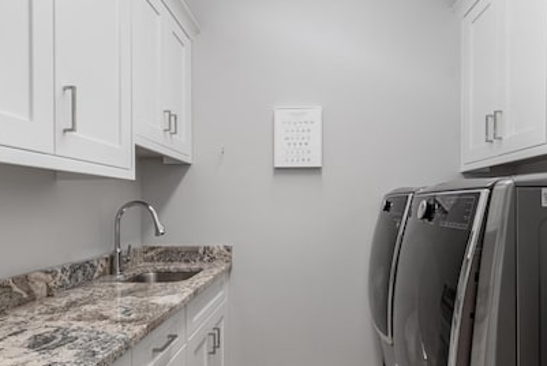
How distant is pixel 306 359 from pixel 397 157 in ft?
4.23

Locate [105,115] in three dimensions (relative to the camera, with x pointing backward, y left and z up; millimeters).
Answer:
(-1564, 574, 232)

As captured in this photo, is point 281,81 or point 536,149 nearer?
point 536,149

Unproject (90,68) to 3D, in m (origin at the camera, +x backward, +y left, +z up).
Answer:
(-1.46, 0.58, 0.36)

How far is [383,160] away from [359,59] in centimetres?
61

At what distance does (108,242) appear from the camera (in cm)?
228

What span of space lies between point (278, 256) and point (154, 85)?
1.19 meters

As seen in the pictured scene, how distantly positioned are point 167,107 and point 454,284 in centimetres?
160

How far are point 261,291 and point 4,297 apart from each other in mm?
1461

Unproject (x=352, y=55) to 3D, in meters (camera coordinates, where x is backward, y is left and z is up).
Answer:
(-2.61, -0.46, 0.74)

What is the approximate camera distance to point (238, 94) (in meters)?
2.67

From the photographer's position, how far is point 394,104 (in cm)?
259

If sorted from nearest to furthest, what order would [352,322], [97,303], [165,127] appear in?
[97,303] → [165,127] → [352,322]

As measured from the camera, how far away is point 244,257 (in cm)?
264

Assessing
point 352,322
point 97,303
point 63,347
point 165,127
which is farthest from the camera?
point 352,322

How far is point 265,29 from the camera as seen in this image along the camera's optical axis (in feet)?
8.73

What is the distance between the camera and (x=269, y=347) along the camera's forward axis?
2.63 meters

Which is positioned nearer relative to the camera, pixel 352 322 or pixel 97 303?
pixel 97 303

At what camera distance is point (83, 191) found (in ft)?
6.65

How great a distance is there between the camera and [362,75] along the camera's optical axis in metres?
2.61

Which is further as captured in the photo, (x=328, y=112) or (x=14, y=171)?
(x=328, y=112)

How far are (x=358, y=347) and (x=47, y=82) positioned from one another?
213 cm

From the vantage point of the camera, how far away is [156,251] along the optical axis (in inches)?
104
